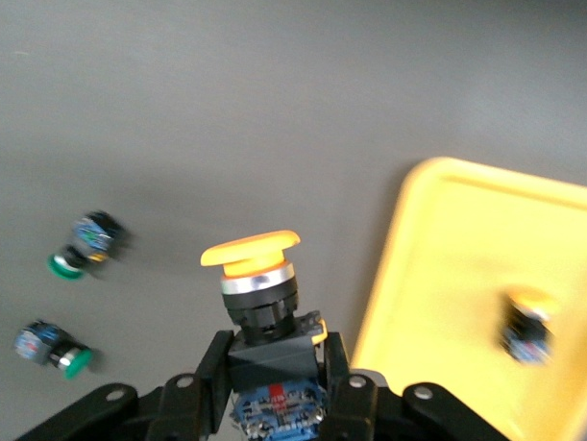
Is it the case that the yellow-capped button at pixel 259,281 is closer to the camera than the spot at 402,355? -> Yes.
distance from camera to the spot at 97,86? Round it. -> About 15 inches.
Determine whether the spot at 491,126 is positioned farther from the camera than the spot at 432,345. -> No.
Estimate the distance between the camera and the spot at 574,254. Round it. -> About 15 inches.
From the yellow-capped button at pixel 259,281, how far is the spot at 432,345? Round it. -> About 14 inches.
